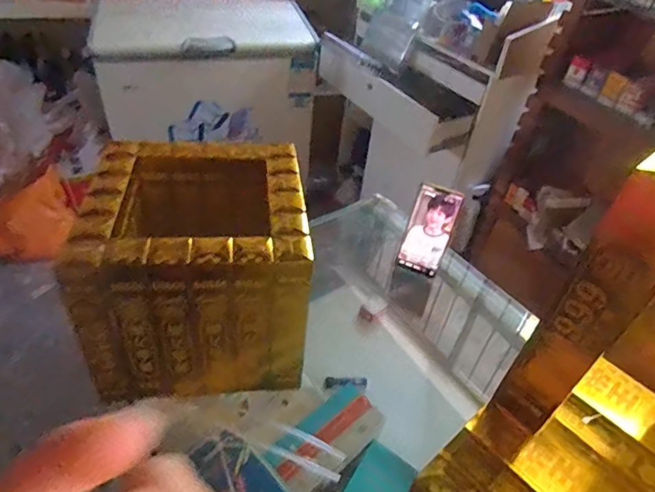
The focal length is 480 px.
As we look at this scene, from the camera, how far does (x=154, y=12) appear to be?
1.565 metres

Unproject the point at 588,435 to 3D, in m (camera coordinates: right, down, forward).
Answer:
(0.206, 0.150, 0.377)

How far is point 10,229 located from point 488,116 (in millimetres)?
1611

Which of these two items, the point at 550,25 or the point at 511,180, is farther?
the point at 511,180

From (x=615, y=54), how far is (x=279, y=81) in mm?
1018

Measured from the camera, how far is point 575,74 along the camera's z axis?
4.424 feet

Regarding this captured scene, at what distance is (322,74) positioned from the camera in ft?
5.741

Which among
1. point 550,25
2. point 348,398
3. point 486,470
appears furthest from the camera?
point 550,25

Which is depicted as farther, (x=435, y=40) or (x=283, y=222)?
(x=435, y=40)

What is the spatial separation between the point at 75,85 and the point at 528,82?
153.3 cm

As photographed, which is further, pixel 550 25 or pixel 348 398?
pixel 550 25

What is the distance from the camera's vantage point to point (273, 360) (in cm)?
57.7

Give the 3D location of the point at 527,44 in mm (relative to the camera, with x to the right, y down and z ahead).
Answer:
(566, -570, 1346)

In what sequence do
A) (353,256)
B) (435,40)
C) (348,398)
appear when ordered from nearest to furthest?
1. (348,398)
2. (353,256)
3. (435,40)

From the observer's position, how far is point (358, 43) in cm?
171.0

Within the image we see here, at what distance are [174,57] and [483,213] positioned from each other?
46.41 inches

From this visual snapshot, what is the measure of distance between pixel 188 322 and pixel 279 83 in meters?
1.280

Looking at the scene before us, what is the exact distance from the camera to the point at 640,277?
0.865 feet

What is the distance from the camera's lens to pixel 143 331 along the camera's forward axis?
51.4 centimetres

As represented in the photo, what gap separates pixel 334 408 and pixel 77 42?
5.906 ft

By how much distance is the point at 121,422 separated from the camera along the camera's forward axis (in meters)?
0.103

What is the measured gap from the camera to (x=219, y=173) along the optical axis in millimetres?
640

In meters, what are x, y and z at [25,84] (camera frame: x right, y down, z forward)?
(-1.041, -0.558, 1.642)
